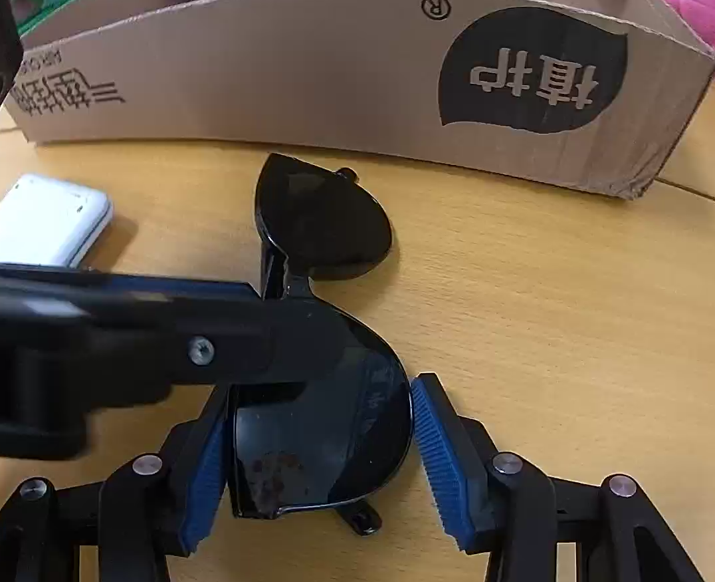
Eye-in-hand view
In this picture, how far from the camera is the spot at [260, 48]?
137 mm.
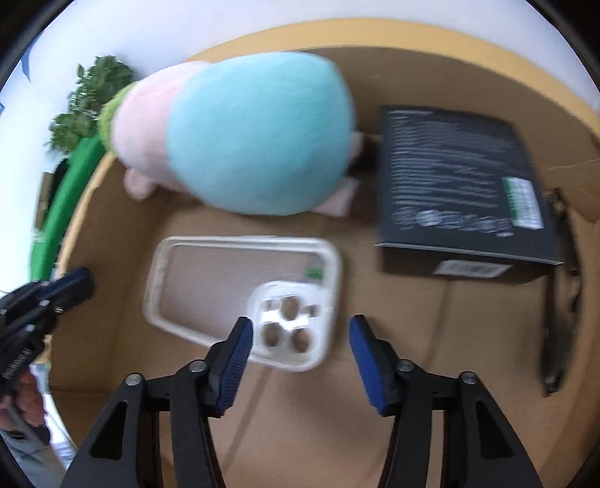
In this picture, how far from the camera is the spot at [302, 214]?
141 mm.
